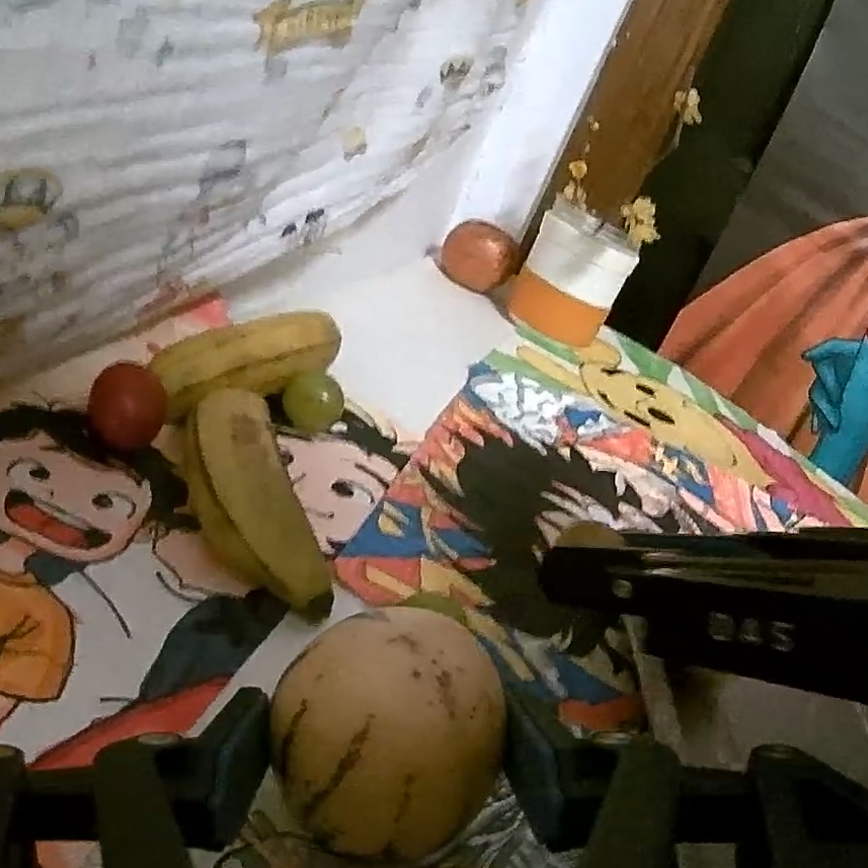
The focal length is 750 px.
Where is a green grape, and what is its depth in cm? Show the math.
Location: (313, 399)
Opposite edges: (289, 425), (335, 380)
Size in pixels = sqrt((335 - 289)^2 + (425 - 380)^2) = 64 px
Real size ≈ 2.7 cm
Depth = focal length * real size / size in pixels = 750 * 2.7 / 64 = 31.6 cm
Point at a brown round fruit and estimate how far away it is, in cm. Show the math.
Location: (480, 254)
Opposite edges: (445, 238), (511, 274)
Size in pixels = sqrt((511 - 445)^2 + (274 - 238)^2) = 75 px
Real size ≈ 6.3 cm
Depth = focal length * real size / size in pixels = 750 * 6.3 / 75 = 63.0 cm
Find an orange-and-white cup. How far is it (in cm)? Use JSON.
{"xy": [574, 280], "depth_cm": 54.5}
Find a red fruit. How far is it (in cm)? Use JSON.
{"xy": [126, 402], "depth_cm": 24.4}
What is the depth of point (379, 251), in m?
0.53
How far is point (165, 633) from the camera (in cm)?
19.8
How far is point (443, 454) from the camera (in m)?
0.35
